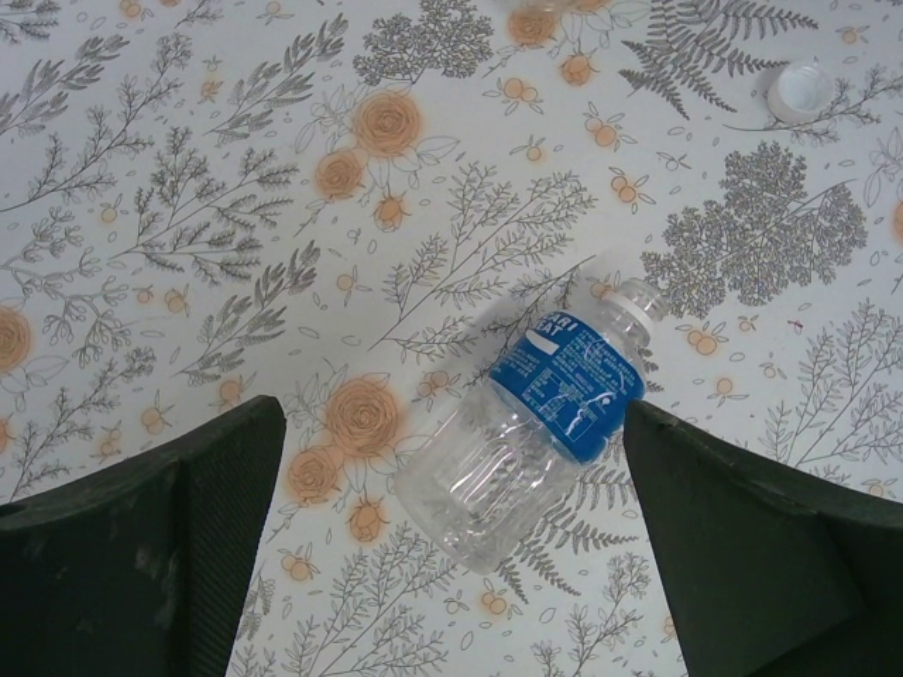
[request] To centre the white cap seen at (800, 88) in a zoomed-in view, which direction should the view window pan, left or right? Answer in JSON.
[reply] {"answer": "right"}
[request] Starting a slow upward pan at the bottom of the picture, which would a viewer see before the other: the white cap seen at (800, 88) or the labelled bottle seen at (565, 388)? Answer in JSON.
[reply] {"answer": "the labelled bottle"}
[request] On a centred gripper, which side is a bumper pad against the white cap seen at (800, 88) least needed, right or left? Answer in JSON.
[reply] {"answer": "left"}
